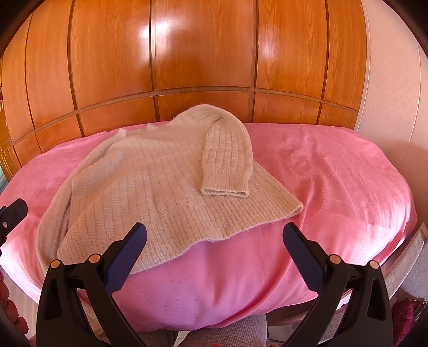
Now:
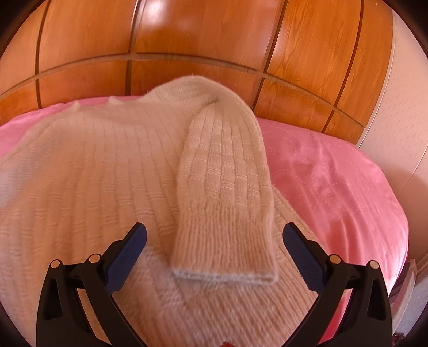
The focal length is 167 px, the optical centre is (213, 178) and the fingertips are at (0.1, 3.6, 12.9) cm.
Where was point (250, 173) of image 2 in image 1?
[240, 156]
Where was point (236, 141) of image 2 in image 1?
[234, 141]
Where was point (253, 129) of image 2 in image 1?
[243, 132]
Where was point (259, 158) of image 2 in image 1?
[247, 149]
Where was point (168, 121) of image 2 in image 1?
[192, 135]
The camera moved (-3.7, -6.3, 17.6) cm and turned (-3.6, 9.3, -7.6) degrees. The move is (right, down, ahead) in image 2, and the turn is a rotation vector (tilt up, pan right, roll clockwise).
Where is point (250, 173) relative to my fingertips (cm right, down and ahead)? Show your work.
Match in image 1: (240, 156)
Lens distortion: small
With the camera's turn undone = (240, 156) rotated by (3.6, -9.3, 7.6) degrees = (216, 148)
Parallax in x = 216 − 250 = -34 px
Pixels from centre = 216 − 213 = 3 px
Depth = (focal length × move right − pixels from centre × move ahead) ÷ parallax = (167 × (-3.7) − 3 × 17.6) ÷ (-34) = (-617.9 − 52.8) ÷ (-34) = -670.7 ÷ (-34) = 19.7 cm
Right of the camera = (x − centre x) × depth ÷ focal length = (250 − 213) × 19.7 ÷ 167 = 4.4 cm
Down from the camera = (y − centre y) × depth ÷ focal length = (173 − 178) × 19.7 ÷ 167 = -0.6 cm
Offset = (right, down, depth) − fingertips = (4.4, -0.6, 19.7) − (0.1, 3.6, 12.9) = (4.3, -4.2, 6.8) cm
Between the fingers? no
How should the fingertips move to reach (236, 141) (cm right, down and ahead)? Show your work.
Match in image 1: (234, 141)
Lens distortion: small
With the camera's turn undone = (234, 141) rotated by (3.6, -9.3, 7.6) degrees = (212, 132)
Parallax in x = 212 − 236 = -24 px
Pixels from centre = 212 − 213 = -1 px
Depth = (focal length × move right − pixels from centre × move ahead) ÷ parallax = (167 × (-3.7) − (-1) × 17.6) ÷ (-24) = (-617.9 − (-17.6)) ÷ (-24) = -600.3 ÷ (-24) = 25.0 cm
Right of the camera ≈ 3.5 cm
Down from the camera ≈ -5.7 cm
Offset = (right, down, depth) − fingertips = (3.5, -5.7, 25.0) − (0.1, 3.6, 12.9) = (3.4, -9.3, 12.1) cm
Between the fingers? no
